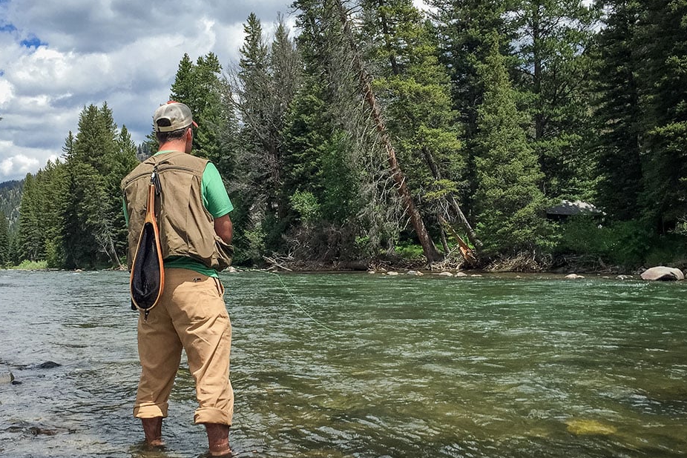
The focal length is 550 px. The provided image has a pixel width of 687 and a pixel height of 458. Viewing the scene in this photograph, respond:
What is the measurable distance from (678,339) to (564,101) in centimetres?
3114

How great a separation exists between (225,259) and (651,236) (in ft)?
82.6

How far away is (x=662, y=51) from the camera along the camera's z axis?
880 inches

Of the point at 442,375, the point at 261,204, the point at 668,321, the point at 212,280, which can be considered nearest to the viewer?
the point at 212,280

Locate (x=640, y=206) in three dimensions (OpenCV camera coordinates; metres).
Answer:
(13.42, -1.04, 26.01)

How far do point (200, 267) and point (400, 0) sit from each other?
91.1 feet

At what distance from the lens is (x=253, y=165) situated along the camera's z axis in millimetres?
39412

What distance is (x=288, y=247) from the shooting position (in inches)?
1461

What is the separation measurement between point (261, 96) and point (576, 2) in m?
21.8

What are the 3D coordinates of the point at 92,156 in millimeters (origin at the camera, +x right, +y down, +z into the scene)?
(-32338, -9316, 69497)

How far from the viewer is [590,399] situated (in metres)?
4.81

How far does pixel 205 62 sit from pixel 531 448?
214 ft

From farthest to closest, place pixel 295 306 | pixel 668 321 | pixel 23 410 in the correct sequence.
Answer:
1. pixel 295 306
2. pixel 668 321
3. pixel 23 410

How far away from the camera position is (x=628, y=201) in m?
26.8

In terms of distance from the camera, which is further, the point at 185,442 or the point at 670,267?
the point at 670,267

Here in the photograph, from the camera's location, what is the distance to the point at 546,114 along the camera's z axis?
35033mm

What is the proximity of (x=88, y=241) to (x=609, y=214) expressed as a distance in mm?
60337

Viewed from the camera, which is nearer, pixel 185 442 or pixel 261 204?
pixel 185 442

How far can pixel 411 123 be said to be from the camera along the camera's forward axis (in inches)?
1122

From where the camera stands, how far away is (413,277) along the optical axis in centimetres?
2343

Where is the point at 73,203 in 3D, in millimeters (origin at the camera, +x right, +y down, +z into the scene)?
(-35032, -3318, 69836)

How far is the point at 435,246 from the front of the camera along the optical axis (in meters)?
32.1

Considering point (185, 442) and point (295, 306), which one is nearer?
point (185, 442)
